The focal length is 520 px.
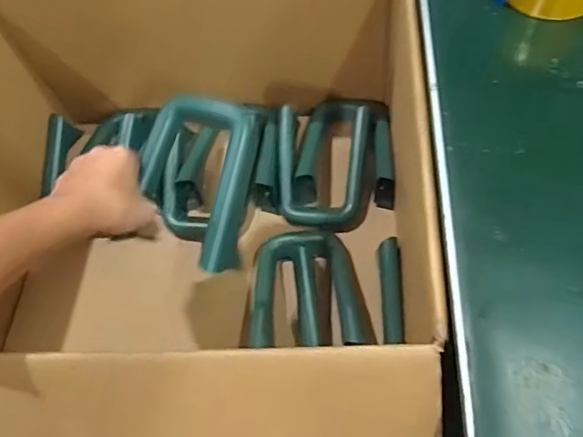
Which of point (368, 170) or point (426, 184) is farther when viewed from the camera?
point (368, 170)

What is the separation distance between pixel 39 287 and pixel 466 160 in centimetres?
53.9

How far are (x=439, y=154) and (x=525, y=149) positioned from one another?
0.06m

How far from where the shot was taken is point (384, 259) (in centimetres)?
58.6

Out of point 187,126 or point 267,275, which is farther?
point 187,126

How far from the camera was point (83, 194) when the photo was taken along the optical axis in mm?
421

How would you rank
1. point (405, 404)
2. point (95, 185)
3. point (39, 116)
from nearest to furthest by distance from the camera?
point (405, 404)
point (95, 185)
point (39, 116)

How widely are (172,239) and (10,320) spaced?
0.700 feet

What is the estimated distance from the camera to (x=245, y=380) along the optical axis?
355 millimetres

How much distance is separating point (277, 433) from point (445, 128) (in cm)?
25.4

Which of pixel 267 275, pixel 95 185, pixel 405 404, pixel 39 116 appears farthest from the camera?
pixel 39 116

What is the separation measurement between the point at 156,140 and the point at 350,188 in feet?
0.83

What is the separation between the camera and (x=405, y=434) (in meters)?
0.35

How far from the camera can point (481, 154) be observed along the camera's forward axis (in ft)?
1.26

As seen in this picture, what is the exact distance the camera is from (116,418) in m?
0.36

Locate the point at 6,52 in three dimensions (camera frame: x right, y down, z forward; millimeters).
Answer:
(-346, -203, 639)

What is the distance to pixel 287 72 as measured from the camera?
2.289 ft

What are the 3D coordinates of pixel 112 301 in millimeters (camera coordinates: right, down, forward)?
(-219, 101, 668)

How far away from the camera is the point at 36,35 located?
0.64 meters

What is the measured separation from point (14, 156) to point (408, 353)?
1.786 feet

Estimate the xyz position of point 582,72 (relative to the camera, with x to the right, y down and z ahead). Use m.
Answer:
(0.238, -0.119, 0.401)

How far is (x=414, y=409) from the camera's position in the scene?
0.35 meters

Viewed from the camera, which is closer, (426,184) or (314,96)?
(426,184)
